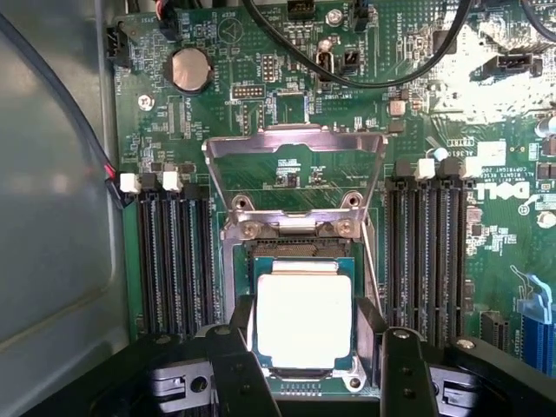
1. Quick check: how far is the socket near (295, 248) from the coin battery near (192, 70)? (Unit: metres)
0.100 m.
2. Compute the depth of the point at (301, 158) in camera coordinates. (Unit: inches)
6.7 in.
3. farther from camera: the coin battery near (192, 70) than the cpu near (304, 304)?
Yes.
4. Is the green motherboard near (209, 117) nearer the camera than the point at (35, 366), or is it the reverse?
The point at (35, 366).
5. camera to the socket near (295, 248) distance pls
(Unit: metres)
0.166 m.
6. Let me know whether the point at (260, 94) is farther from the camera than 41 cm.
No.
